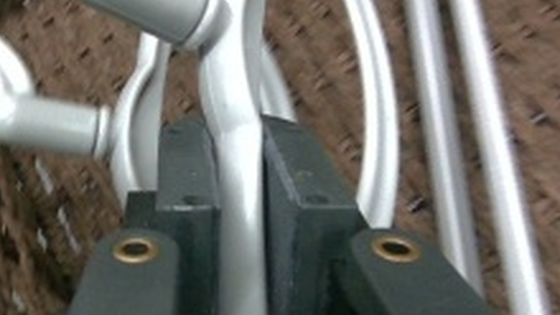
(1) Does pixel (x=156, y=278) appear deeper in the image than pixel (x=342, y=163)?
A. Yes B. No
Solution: B
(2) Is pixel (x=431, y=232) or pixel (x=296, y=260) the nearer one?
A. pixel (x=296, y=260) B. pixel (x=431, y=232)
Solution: A
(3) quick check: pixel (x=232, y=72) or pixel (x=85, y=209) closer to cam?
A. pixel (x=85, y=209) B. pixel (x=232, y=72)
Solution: B
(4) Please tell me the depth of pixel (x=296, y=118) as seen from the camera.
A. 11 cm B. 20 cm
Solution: B
